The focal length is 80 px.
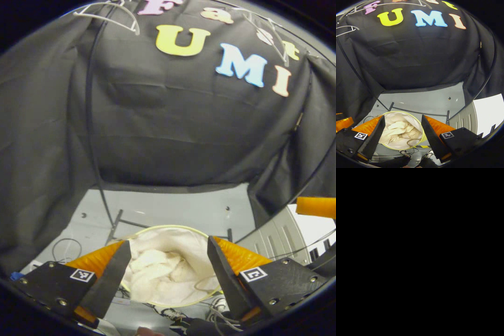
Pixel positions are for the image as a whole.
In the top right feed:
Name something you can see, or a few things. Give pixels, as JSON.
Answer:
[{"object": "laundry hamper", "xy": [418, 123]}]

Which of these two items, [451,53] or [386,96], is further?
[386,96]

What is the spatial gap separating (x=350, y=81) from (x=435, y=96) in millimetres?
1422

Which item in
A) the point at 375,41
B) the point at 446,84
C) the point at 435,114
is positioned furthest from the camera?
the point at 446,84

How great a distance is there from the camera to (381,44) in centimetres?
65.4

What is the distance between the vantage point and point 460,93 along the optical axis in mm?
1202

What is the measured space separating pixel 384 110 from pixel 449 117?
111.6 cm

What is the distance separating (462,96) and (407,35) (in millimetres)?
1308

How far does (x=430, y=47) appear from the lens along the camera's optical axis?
758mm

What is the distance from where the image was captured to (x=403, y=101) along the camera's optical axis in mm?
1246

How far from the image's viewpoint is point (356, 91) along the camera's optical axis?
2.966ft

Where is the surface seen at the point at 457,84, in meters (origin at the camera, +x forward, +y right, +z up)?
(1.312, 0.726, -0.008)

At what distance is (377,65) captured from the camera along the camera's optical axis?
2.843 feet

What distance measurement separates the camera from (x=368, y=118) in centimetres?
104.7

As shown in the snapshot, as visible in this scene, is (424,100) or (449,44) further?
(424,100)

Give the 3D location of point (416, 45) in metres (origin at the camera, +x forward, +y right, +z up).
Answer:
(0.730, -0.008, 0.489)

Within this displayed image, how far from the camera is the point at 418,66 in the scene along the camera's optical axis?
0.95m

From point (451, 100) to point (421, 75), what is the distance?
0.67 metres
